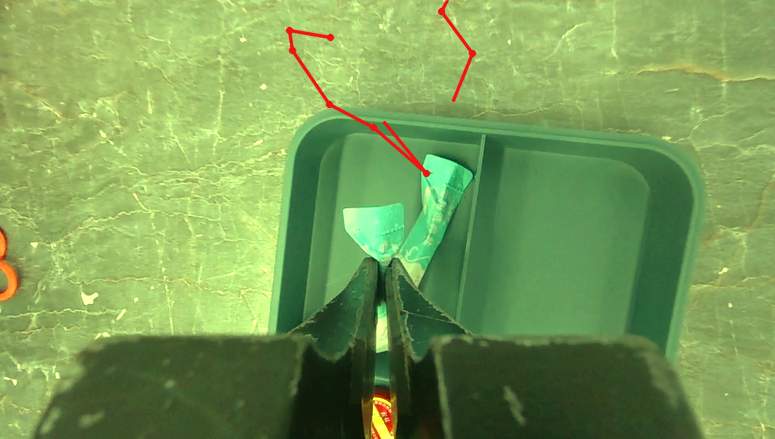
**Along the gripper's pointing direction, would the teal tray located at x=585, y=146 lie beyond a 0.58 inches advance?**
yep

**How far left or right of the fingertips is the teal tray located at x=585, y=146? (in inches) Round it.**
3 right

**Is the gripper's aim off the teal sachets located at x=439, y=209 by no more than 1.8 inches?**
yep

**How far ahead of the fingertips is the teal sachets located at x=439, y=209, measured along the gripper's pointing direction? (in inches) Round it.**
1

